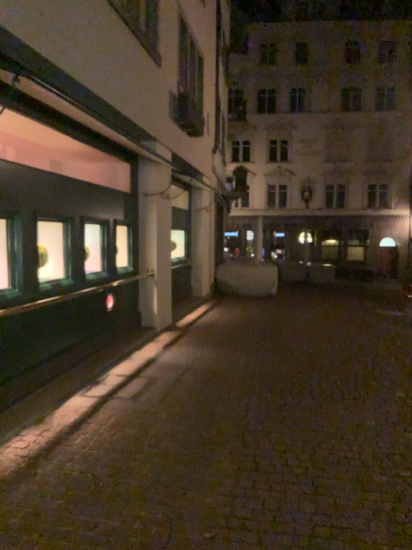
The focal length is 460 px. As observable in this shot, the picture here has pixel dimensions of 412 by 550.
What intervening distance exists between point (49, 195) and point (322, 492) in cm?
361

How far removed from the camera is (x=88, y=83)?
4.65 m

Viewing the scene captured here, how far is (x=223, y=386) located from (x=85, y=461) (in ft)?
6.32

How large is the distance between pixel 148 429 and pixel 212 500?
105cm

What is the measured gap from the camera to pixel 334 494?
2.90 metres

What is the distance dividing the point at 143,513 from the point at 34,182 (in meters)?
3.07

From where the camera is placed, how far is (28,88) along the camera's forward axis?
3.52 metres

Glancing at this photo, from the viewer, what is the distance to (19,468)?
306 centimetres

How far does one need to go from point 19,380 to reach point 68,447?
1090 millimetres

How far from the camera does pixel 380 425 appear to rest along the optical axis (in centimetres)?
399

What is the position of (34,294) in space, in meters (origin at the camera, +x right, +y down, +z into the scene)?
(-1.64, 0.24, 4.45)

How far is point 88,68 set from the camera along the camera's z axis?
183 inches

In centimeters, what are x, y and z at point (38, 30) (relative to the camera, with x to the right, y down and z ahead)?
(-138, -198, 382)

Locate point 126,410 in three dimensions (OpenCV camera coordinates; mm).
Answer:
(-693, 1247, 4078)

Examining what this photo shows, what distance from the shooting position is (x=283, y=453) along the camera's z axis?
3424 millimetres

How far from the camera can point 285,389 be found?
15.9 ft

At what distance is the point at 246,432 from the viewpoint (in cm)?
378

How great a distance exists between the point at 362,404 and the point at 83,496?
284 centimetres
